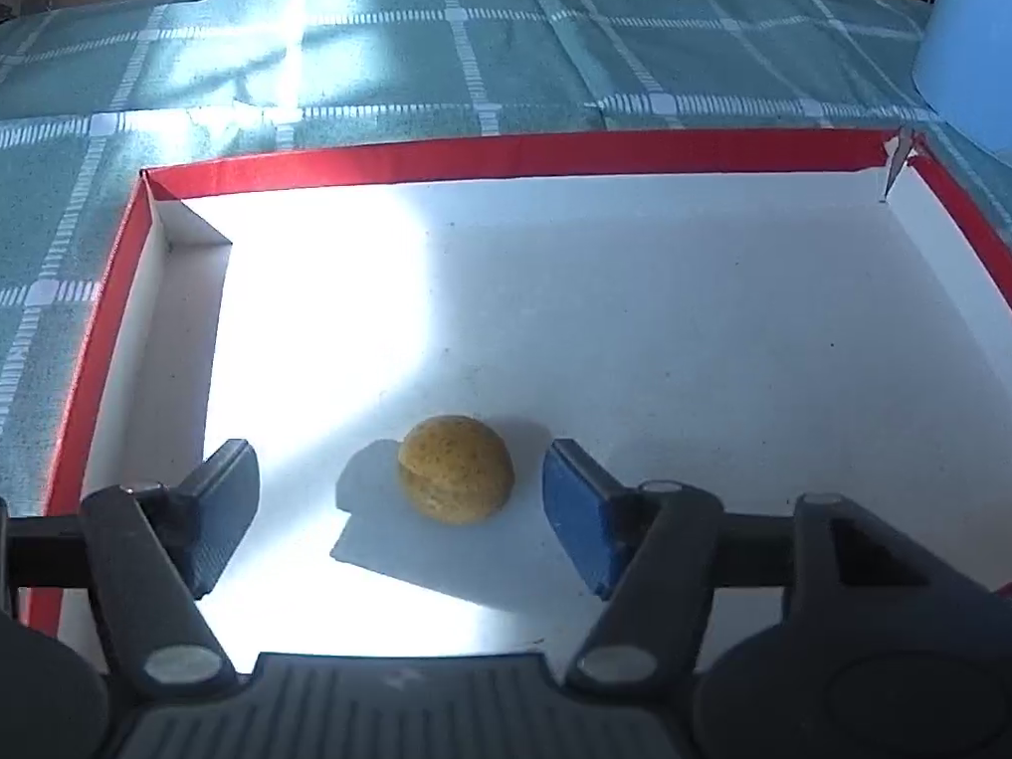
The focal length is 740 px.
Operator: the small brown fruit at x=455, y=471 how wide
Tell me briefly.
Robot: Roughly 2.9 cm.
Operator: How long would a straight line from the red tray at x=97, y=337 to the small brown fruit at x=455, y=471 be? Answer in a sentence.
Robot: It comes to 10.6 cm.
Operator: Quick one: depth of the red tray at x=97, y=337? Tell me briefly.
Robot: Roughly 19.7 cm from the viewpoint.
